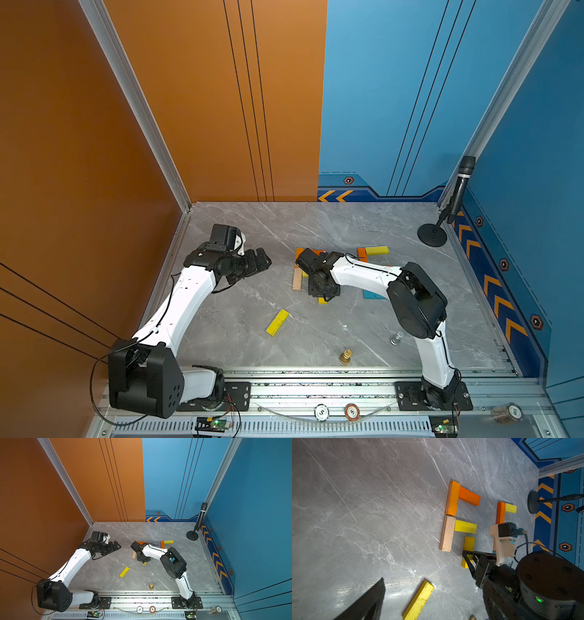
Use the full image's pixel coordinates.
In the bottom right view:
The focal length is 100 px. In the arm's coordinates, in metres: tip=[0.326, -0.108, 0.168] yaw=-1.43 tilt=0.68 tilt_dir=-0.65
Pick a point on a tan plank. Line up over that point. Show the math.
Tan plank: at (447, 533)
Going straight down, the gripper lands at: (400, 551)
Error right in the picture ~ 0.117 m
Error up in the picture ~ 0.034 m
Picture right, in the arm's axes = (cos(yaw), sin(yaw)) = (cos(-1.43), sin(-1.43)) = (0.140, -0.990)
Picture up, in the arm's axes = (-sin(yaw), cos(yaw)) = (0.990, 0.140)
Move = error right * picture right + error up * picture up = 0.117 * (0.140, -0.990) + 0.034 * (0.990, 0.140) = (0.050, -0.111) m
New position = tip + move = (0.326, -0.108) + (0.050, -0.111) = (0.376, -0.219) m
Length of the move = sqrt(0.050**2 + (-0.111)**2) = 0.122 m
Already lined up (within 0.02 m)? 0.122 >= 0.02, so no
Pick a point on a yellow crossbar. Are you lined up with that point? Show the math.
Yellow crossbar: at (465, 526)
Going straight down, the gripper lands at: (400, 551)
Error right in the picture ~ 0.181 m
Error up in the picture ~ 0.050 m
Picture right, in the arm's axes = (cos(yaw), sin(yaw)) = (cos(-1.43), sin(-1.43)) = (0.140, -0.990)
Picture up, in the arm's axes = (-sin(yaw), cos(yaw)) = (0.990, 0.140)
Move = error right * picture right + error up * picture up = 0.181 * (0.140, -0.990) + 0.050 * (0.990, 0.140) = (0.075, -0.172) m
New position = tip + move = (0.326, -0.108) + (0.075, -0.172) = (0.401, -0.280) m
Length of the move = sqrt(0.075**2 + (-0.172)**2) = 0.188 m
Lined up (within 0.02 m)? 0.188 >= 0.02, so no
